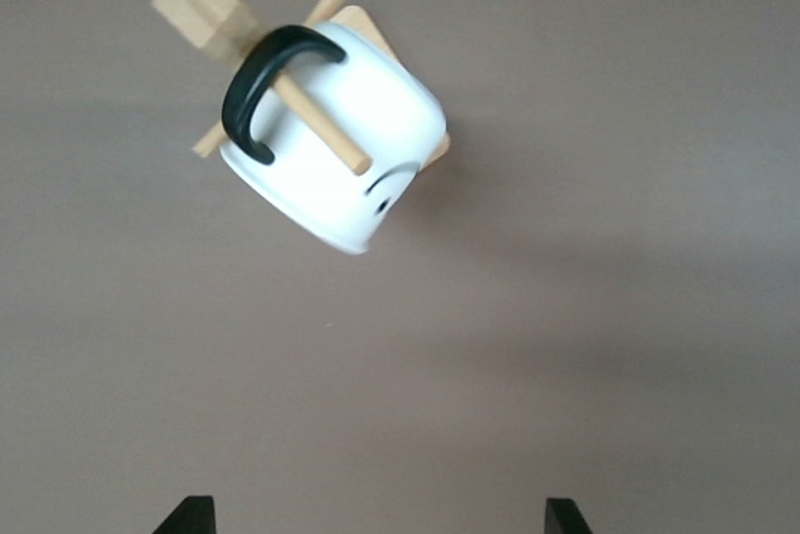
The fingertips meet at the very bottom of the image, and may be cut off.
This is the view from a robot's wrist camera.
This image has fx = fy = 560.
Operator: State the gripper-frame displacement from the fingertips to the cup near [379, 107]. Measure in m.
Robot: left 0.007 meters, up 0.150 meters and forward 0.106 meters
